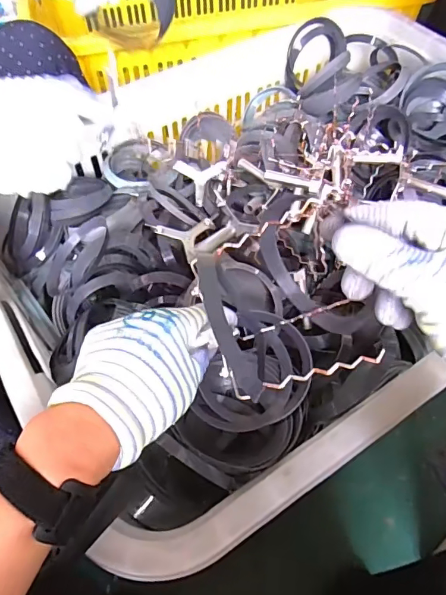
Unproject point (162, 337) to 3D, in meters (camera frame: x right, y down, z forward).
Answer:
(-0.042, 0.027, 0.311)

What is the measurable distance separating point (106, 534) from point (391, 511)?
0.517 meters

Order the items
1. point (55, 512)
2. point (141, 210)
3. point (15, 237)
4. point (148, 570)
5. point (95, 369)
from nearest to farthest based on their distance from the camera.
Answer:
point (55, 512) < point (95, 369) < point (148, 570) < point (141, 210) < point (15, 237)

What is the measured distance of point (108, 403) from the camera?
0.931 feet

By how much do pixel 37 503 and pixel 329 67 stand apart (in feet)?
2.565

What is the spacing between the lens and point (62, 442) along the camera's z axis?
27.2cm

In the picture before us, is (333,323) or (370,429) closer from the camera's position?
(333,323)

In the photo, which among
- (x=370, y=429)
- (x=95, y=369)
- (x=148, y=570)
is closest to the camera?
(x=95, y=369)

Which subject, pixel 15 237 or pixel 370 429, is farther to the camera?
pixel 15 237

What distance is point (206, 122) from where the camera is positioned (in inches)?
30.24

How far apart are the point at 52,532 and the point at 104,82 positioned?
31.01 inches

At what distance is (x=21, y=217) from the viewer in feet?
2.233

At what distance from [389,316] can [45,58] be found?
0.605 m

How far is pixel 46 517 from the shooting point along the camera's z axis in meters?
0.258

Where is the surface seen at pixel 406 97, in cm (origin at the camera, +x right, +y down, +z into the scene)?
(28.5, -31.0, 70.7)

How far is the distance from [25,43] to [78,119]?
359 millimetres

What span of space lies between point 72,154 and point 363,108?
51.8cm

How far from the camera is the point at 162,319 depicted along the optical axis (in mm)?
319

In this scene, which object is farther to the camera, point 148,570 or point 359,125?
point 359,125

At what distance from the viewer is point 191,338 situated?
0.331 m

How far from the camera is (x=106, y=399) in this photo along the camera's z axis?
284mm

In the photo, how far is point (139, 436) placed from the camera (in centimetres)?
29.1

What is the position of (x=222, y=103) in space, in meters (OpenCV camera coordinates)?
(-0.001, -0.334, 0.782)
